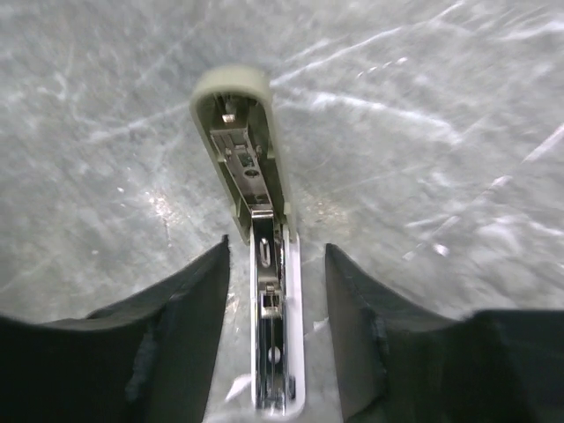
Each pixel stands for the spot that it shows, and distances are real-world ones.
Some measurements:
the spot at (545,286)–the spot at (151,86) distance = 28.3 centimetres
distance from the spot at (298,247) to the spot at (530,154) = 15.2 centimetres
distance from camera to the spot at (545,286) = 19.1 centimetres
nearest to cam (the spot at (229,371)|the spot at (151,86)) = The spot at (229,371)
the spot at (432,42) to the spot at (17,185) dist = 30.7 centimetres
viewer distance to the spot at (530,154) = 20.8 centimetres
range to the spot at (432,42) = 23.3 centimetres
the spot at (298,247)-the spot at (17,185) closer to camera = The spot at (298,247)
